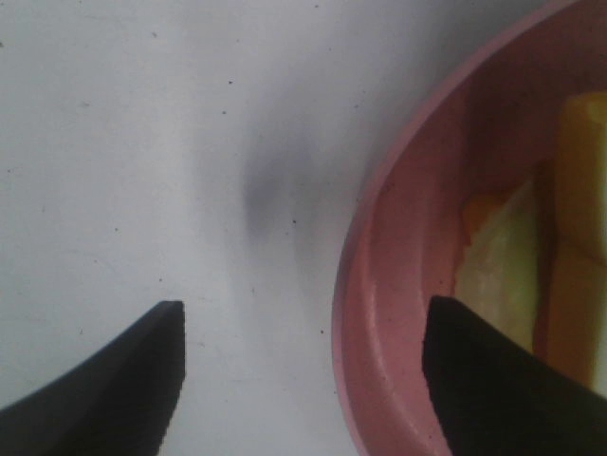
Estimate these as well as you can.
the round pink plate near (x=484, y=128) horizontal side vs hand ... Right
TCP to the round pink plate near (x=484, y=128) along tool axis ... 50 mm
